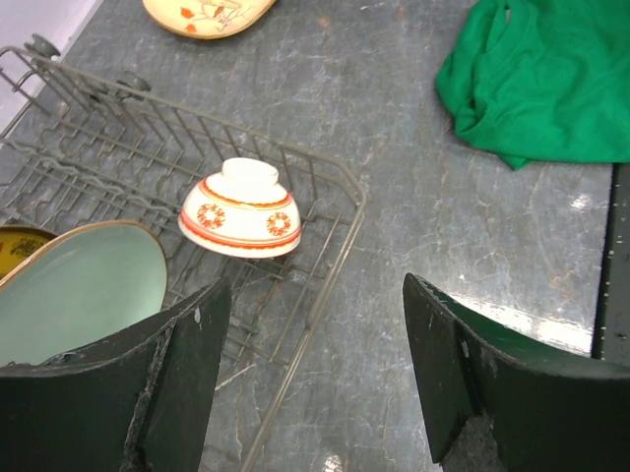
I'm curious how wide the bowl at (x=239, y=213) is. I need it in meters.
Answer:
0.099
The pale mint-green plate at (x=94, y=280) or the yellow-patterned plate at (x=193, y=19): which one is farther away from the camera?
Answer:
yellow-patterned plate
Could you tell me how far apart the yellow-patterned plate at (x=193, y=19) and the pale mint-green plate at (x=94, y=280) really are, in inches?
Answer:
15.7
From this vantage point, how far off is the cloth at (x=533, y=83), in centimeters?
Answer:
42.1
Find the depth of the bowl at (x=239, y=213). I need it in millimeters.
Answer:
315
